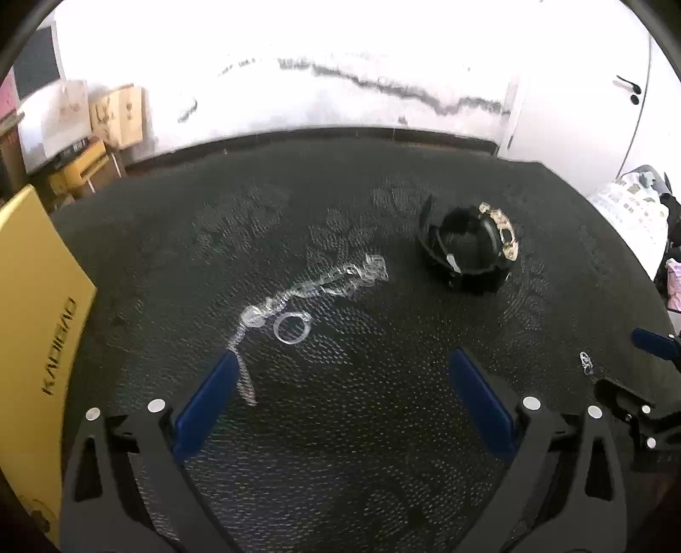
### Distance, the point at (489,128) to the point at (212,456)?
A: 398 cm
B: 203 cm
B

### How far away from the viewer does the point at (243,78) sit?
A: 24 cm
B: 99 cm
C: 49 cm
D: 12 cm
B

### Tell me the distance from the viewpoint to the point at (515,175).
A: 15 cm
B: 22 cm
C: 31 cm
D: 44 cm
C

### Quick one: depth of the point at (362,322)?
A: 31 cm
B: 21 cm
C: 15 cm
C

